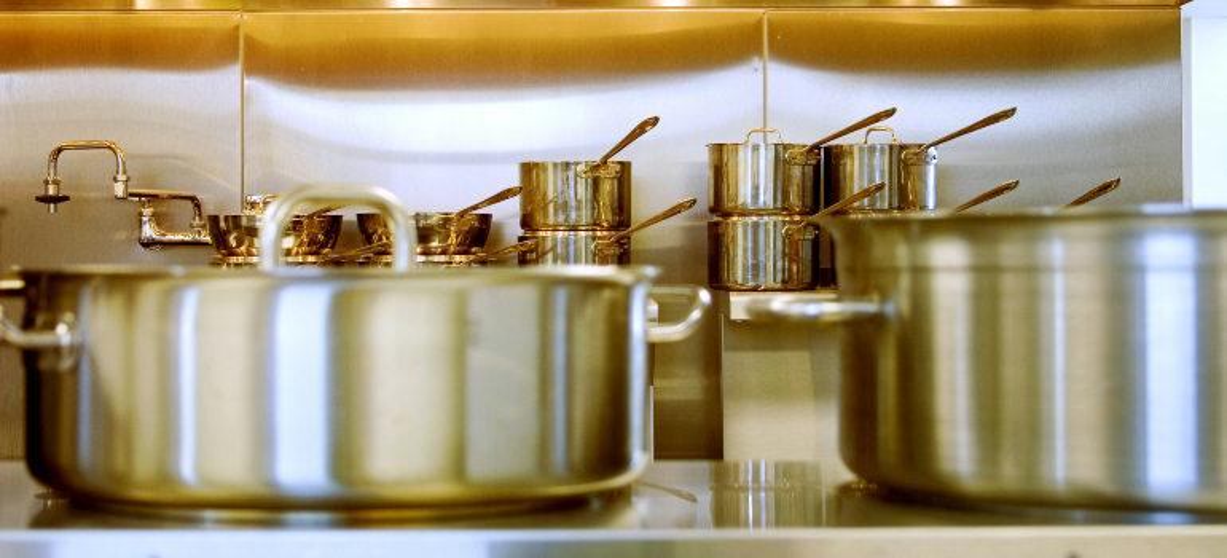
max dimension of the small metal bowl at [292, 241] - 0.24 m
